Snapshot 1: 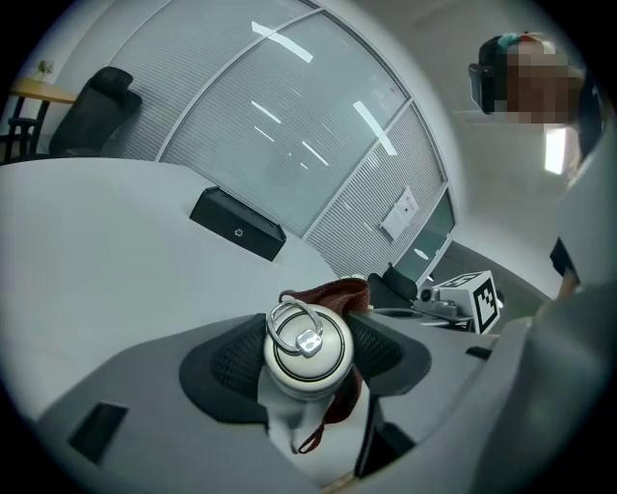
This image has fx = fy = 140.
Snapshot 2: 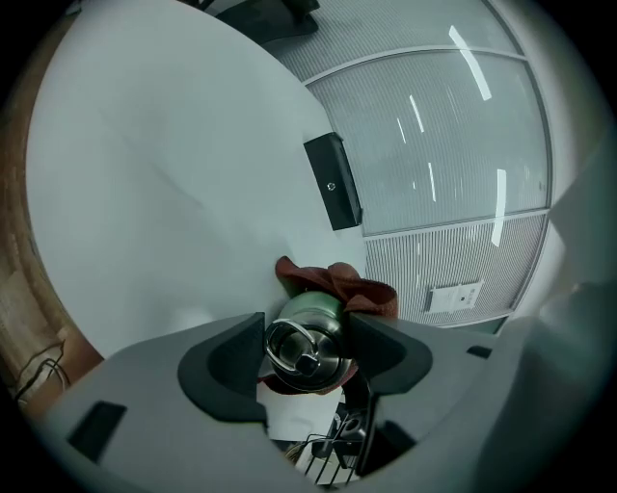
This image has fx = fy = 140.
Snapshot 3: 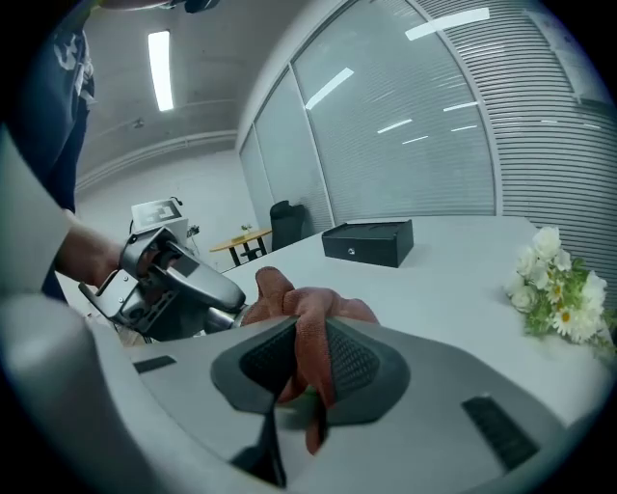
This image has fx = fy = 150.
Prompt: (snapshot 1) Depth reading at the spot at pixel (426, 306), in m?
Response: 0.150 meters.

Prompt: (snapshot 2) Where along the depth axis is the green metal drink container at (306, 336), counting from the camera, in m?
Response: 0.071 meters.

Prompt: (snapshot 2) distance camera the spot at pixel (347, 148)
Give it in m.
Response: 0.768 meters.

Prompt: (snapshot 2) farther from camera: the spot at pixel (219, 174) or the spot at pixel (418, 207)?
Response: The spot at pixel (418, 207).

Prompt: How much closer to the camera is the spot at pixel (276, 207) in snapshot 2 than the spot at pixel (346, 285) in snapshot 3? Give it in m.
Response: 0.099 meters.

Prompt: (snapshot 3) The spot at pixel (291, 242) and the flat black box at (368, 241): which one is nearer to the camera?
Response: The flat black box at (368, 241).

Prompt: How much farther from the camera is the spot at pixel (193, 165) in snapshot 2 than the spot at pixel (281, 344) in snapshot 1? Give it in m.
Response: 0.038 meters.

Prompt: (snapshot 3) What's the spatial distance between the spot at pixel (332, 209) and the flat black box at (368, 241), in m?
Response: 0.925 meters.

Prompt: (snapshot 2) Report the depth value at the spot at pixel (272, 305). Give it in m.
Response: 0.172 meters.

